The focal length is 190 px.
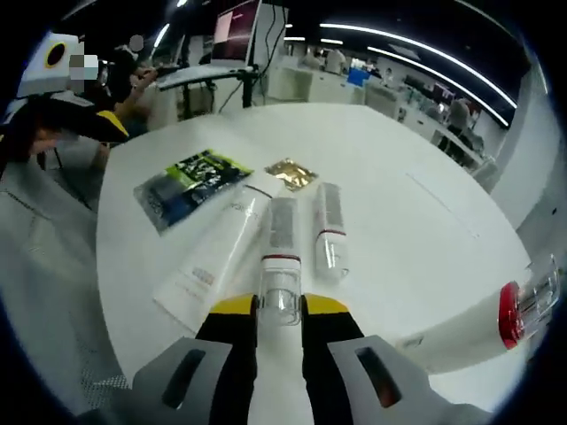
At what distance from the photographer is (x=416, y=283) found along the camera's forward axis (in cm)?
17.6

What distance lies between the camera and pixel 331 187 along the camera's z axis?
0.232m

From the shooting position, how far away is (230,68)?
404 millimetres

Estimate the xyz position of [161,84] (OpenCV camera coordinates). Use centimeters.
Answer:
(-29.8, -32.3, 31.7)

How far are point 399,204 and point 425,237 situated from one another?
0.076 meters

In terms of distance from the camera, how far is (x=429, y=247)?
218mm

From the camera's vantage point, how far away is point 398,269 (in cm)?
18.9

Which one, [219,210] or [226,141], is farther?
[226,141]

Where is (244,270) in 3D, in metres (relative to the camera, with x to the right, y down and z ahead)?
(-0.034, 0.055, 0.174)

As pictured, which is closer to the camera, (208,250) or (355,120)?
(208,250)

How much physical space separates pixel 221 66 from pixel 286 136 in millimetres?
362

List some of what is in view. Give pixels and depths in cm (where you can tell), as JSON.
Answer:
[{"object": "red band", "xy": [508, 316]}, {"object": "large tube", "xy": [221, 252], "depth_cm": 16.2}, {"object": "gold sachet", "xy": [292, 173], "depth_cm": 28.7}, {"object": "green sachet", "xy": [190, 181], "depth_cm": 24.7}]

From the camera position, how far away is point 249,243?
177 mm

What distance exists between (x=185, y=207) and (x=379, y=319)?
0.835 ft

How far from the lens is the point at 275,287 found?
11.2 cm

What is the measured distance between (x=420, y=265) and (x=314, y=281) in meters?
0.157

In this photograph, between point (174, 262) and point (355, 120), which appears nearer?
point (174, 262)

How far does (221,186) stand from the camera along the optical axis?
250 millimetres
